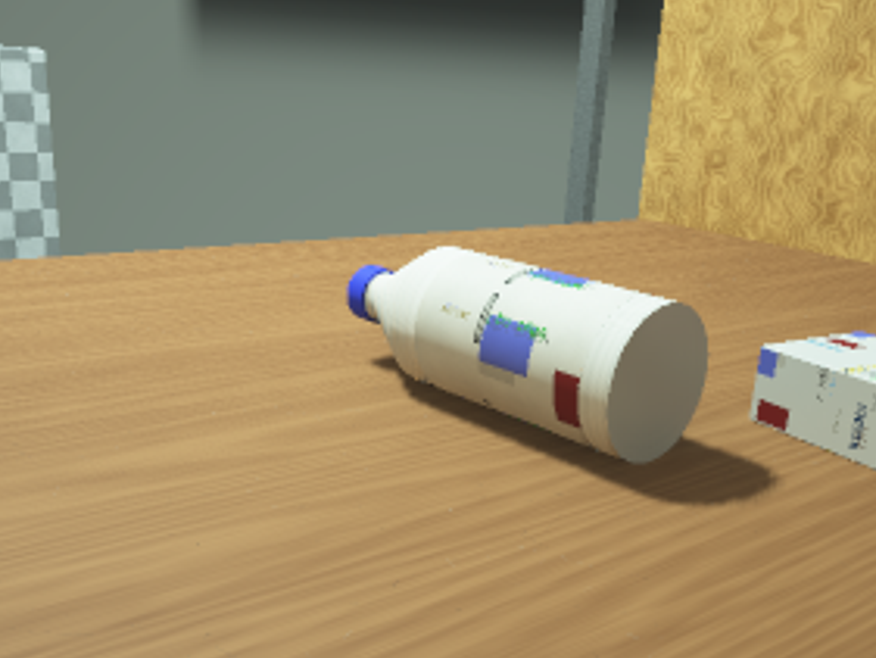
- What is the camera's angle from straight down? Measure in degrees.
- 76 degrees
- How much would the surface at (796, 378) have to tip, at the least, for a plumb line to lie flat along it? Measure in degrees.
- 1 degree
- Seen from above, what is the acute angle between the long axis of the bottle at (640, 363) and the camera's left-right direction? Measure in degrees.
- 48 degrees
